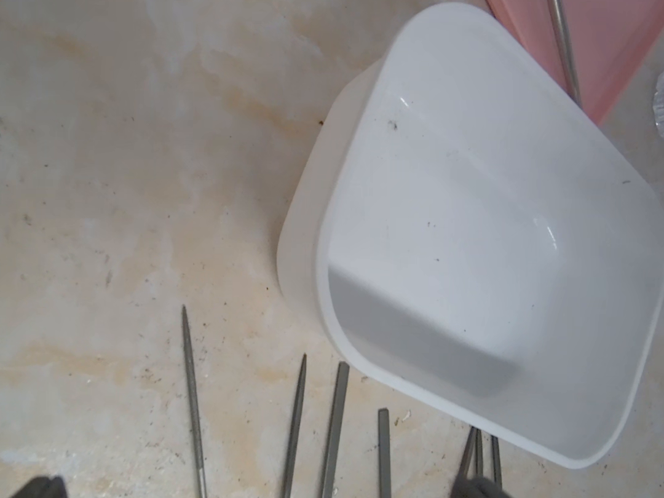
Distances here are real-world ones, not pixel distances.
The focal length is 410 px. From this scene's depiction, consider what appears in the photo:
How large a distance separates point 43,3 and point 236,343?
17.3 cm

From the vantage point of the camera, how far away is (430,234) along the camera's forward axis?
11.00 inches

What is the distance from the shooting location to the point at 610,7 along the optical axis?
14.68 inches

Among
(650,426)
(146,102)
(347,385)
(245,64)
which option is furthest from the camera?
(650,426)

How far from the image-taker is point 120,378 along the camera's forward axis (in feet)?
0.587

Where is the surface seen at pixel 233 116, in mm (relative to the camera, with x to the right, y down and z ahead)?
(-51, -63, 206)

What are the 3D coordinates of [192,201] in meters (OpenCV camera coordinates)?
(-0.069, -0.022, 0.196)

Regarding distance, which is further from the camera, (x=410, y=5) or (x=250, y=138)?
(x=410, y=5)

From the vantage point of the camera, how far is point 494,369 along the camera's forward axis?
0.316 meters

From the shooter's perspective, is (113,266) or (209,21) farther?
(209,21)

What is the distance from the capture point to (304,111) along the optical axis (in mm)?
229

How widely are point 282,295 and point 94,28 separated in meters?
0.152

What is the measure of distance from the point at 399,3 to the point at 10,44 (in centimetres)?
21.3

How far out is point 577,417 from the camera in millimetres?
299

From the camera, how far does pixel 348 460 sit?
0.257 m

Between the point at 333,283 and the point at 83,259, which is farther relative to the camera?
the point at 333,283

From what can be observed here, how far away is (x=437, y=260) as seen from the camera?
28.4cm

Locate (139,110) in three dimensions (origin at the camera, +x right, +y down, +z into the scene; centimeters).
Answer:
(-9.0, -6.1, 18.0)

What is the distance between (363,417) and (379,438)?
1.9 cm

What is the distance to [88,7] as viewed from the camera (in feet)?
0.542

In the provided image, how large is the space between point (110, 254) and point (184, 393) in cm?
7.5

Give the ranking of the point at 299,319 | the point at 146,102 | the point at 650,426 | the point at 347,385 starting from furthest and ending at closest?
the point at 650,426
the point at 347,385
the point at 299,319
the point at 146,102
